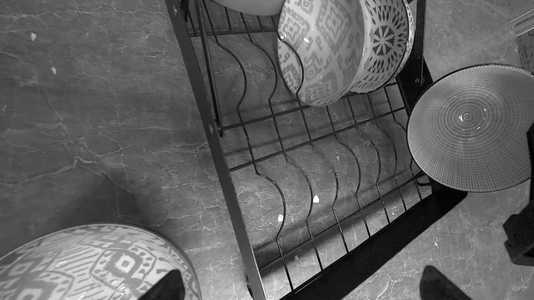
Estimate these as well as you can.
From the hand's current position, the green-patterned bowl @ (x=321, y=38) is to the right.
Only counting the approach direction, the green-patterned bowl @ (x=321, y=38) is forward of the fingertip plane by 243 mm.
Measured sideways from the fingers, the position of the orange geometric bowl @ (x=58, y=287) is 155 mm to the left.
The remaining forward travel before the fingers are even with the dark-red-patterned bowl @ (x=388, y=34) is 220 mm.
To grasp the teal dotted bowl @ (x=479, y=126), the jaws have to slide right.
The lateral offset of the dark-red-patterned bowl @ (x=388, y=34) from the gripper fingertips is 98 mm to the right.
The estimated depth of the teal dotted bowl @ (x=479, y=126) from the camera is 233 mm.
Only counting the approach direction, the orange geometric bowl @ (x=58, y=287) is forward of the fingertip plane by 39 mm.
